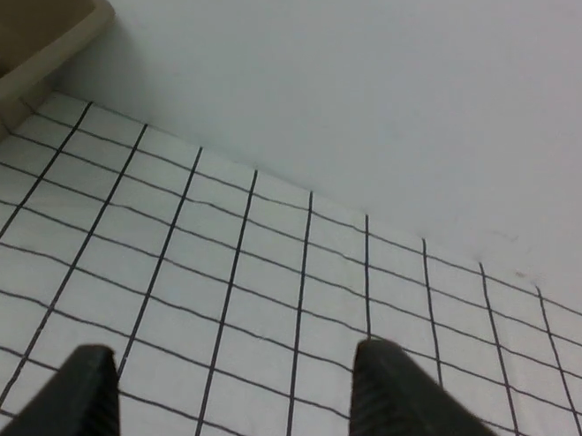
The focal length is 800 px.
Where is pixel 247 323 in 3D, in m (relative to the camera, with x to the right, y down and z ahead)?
(-0.027, 0.065, 0.492)

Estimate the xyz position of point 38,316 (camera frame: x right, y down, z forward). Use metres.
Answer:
(-0.138, 0.054, 0.428)

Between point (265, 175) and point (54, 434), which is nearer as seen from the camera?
point (54, 434)

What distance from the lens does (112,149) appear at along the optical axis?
1.937 ft

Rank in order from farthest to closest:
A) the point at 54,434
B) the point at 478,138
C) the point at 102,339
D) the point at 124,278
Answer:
the point at 478,138 → the point at 124,278 → the point at 102,339 → the point at 54,434

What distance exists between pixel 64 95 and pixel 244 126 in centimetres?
14.7

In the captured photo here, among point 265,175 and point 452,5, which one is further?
point 265,175

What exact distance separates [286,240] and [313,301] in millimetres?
62

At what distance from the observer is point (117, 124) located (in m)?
0.621

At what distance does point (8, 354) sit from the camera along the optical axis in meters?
0.399

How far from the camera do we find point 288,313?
1.690ft

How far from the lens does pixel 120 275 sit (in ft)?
1.578

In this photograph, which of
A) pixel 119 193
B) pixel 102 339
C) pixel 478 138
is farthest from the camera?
pixel 478 138

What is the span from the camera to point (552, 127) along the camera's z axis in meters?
0.602

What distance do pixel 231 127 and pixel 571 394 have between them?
31.0 cm

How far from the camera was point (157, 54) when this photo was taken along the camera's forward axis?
0.614m

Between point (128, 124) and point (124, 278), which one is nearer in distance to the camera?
point (124, 278)

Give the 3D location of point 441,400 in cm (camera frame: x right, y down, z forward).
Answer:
(1.8, 2.2, 9.8)

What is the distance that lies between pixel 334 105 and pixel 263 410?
0.264 metres

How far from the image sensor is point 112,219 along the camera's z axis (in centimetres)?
52.2

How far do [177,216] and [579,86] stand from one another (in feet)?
0.973

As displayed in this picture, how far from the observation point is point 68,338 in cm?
42.4

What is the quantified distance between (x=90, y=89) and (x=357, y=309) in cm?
28.0
